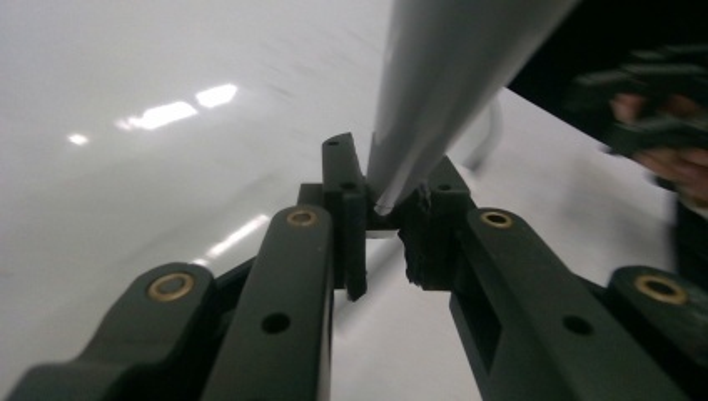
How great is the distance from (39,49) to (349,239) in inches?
4.16

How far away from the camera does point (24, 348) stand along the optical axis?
95mm

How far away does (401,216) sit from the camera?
0.335ft

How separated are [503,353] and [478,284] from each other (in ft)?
0.062

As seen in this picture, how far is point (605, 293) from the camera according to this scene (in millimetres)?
65

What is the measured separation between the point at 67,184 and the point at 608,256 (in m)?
0.381

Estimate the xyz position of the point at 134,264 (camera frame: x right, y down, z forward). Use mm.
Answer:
(-70, 20, 115)

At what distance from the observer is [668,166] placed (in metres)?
0.277

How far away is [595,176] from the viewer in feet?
1.365

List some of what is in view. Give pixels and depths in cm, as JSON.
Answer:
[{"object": "grey pen", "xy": [451, 82], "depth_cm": 4.4}]

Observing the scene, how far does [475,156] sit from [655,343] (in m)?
0.326

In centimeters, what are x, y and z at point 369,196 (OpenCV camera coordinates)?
(0.4, -0.1, 9.2)

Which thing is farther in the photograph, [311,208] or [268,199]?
[268,199]

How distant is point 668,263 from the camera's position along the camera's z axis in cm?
34.7

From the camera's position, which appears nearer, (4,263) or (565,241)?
(4,263)

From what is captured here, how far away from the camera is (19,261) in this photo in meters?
0.096

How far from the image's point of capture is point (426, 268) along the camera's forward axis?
9.1 cm

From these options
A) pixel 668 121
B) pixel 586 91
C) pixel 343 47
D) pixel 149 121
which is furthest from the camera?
pixel 586 91
